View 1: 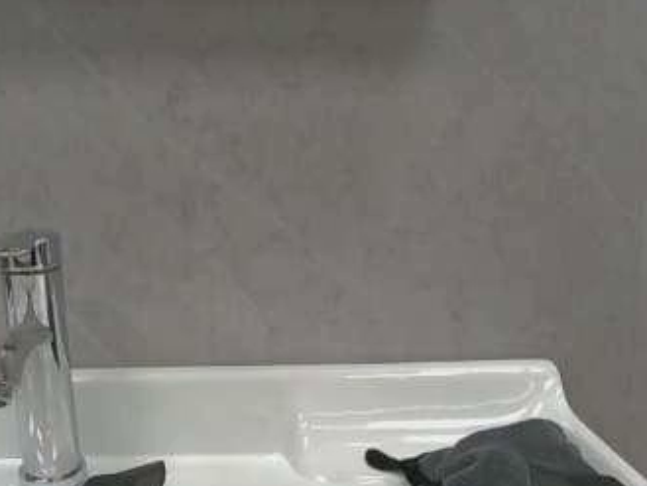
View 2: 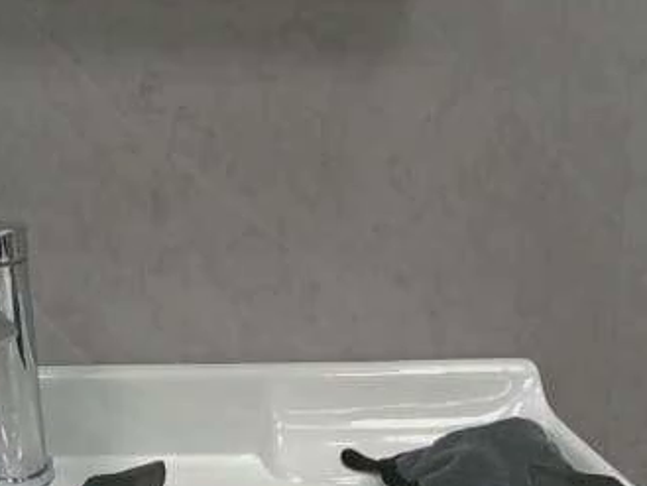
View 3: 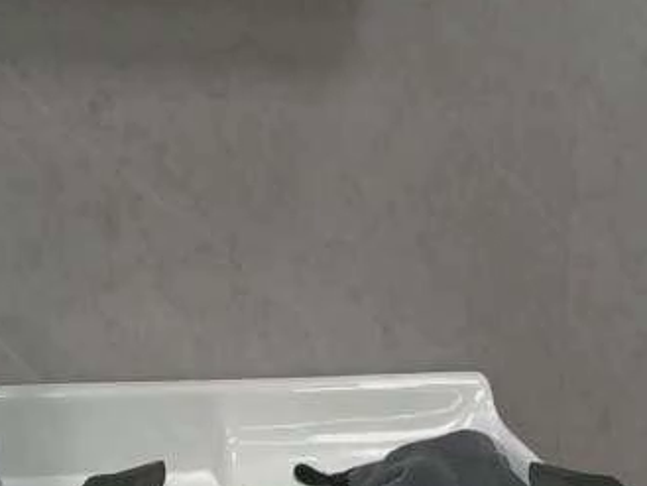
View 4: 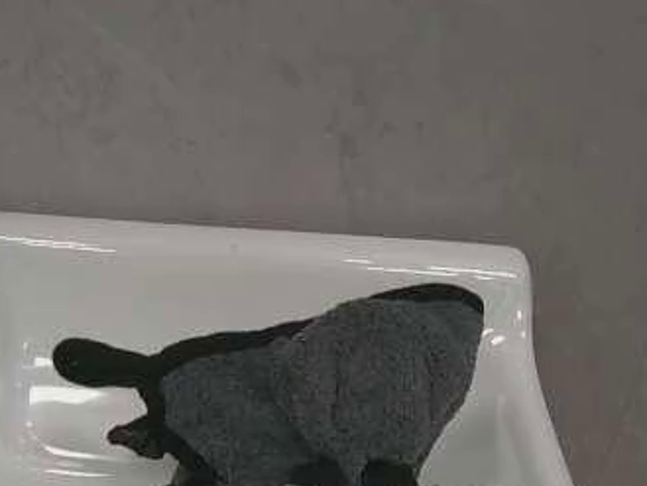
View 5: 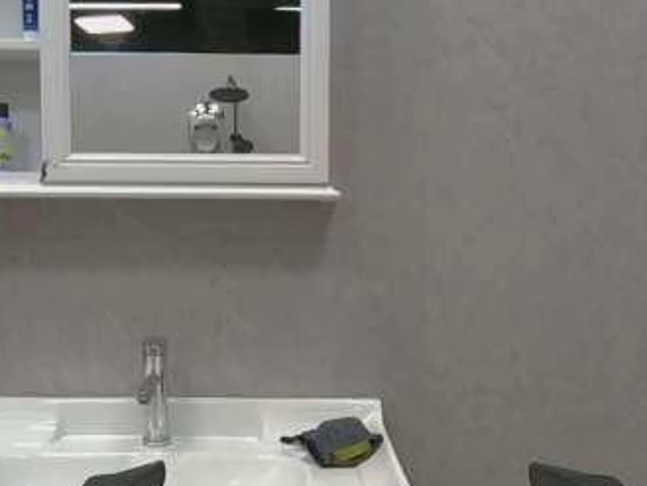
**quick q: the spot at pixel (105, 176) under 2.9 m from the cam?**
yes

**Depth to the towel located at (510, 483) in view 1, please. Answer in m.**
0.459 m

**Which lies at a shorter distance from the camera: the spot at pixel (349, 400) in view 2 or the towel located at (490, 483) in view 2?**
the towel located at (490, 483) in view 2

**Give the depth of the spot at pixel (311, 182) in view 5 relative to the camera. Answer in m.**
1.294 m

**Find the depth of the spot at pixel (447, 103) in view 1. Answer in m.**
0.623 m

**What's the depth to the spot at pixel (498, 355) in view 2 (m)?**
0.643 m

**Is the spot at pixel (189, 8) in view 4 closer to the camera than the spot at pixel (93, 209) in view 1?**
yes

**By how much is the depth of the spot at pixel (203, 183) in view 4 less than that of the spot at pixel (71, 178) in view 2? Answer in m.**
0.258 m

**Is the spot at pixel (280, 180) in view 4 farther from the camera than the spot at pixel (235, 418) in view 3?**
no

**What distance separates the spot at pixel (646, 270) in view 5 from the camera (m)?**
1.427 m

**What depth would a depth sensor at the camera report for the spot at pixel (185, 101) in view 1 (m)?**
0.605 m

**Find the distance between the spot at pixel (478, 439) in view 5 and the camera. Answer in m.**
1.421 m

